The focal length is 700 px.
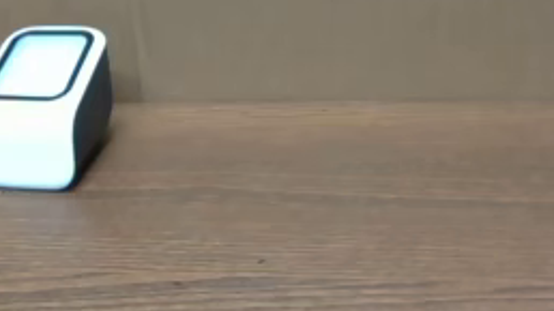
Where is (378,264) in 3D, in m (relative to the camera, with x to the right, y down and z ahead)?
(0.059, 0.064, 0.421)

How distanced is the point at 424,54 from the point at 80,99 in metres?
0.295

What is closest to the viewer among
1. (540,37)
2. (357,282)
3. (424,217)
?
(357,282)

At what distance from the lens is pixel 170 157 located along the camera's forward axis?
547 mm

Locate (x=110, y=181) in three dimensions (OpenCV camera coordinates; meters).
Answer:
(-0.126, 0.019, 0.517)

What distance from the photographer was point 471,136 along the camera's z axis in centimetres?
56.7

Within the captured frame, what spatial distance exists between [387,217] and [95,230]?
0.633ft

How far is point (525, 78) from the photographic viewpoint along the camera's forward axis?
24.16 inches

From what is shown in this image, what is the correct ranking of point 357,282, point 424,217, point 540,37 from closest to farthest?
point 357,282 → point 424,217 → point 540,37

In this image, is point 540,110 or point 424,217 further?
point 540,110

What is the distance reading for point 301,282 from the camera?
407mm

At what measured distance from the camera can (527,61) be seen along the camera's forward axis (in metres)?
0.607

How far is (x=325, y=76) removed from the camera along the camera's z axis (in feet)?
2.053

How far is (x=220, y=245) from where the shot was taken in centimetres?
44.1

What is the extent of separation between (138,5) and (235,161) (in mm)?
180

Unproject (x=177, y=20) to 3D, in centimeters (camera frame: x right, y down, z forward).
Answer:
(-9.0, -12.1, 61.3)

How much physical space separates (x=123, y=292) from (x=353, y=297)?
13.1 centimetres

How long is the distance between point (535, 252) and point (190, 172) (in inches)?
9.54

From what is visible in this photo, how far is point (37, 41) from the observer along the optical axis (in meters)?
0.545

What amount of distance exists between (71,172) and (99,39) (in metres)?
0.114

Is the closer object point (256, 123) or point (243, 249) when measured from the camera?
point (243, 249)

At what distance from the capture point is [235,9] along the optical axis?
605mm
